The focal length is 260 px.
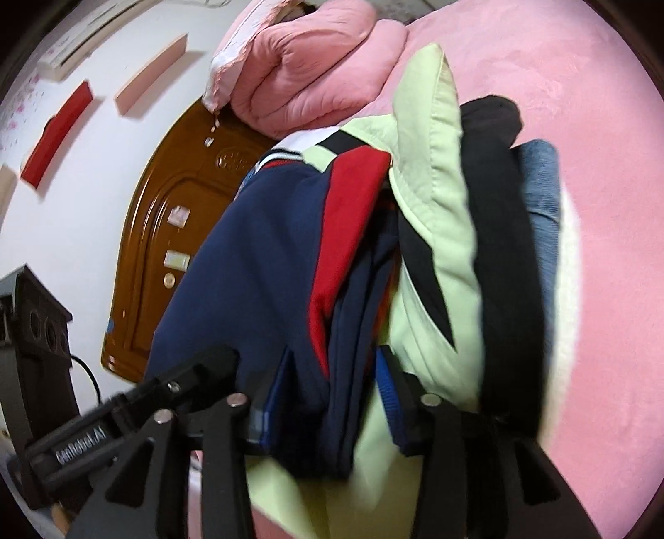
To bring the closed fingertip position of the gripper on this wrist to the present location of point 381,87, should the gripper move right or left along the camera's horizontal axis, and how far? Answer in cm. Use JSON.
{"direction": "right", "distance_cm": 13.4}

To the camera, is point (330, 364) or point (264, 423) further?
point (330, 364)

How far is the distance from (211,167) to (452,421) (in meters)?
0.967

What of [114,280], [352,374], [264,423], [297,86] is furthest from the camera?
[114,280]

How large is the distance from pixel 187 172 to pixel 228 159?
0.514 ft

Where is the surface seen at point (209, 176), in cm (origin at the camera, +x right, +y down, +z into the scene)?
(-43.7, -38.7, 77.0)

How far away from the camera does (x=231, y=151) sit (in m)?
0.793

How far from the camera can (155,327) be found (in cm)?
70.9

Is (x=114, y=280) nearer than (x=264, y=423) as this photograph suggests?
No

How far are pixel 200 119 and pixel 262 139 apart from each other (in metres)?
0.273

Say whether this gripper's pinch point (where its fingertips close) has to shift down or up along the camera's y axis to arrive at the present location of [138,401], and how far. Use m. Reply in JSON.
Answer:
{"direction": "down", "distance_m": 0.022}

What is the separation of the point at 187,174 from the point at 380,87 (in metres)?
0.692

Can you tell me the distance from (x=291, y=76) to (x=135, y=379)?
110.8cm

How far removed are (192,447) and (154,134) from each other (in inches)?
46.43

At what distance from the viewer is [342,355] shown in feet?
0.353

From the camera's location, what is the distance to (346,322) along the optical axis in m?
0.111

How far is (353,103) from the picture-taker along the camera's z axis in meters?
0.562

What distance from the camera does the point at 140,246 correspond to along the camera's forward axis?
674 mm

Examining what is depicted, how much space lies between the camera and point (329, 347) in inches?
4.39

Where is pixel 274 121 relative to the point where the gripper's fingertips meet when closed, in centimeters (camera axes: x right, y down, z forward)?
(-19.9, -60.3, 60.1)

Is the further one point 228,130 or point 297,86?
point 228,130

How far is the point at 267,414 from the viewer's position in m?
0.070

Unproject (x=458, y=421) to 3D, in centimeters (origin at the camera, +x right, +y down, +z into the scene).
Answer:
(3.7, 4.0, 6.1)

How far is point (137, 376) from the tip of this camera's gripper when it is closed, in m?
0.904

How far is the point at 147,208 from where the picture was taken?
67.7 centimetres

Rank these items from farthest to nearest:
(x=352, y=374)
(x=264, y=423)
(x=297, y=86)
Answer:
(x=297, y=86) → (x=352, y=374) → (x=264, y=423)

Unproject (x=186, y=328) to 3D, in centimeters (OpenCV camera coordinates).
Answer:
(-9.1, 2.7, 13.9)
